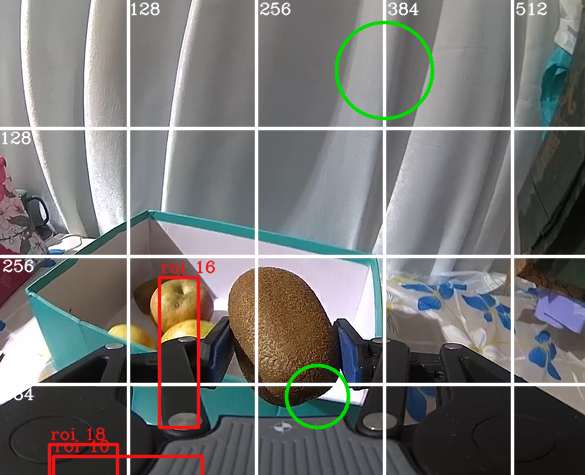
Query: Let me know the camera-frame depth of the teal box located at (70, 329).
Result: 0.205 m
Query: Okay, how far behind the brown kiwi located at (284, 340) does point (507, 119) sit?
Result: 0.297 m
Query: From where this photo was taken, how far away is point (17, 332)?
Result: 0.287 m
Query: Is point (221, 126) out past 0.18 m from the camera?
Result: Yes
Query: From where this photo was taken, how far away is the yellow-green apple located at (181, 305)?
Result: 0.316 m
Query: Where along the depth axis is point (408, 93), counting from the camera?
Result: 0.422 m
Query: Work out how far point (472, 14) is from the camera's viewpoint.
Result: 0.340 m
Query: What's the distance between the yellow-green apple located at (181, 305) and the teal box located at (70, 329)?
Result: 0.125 m
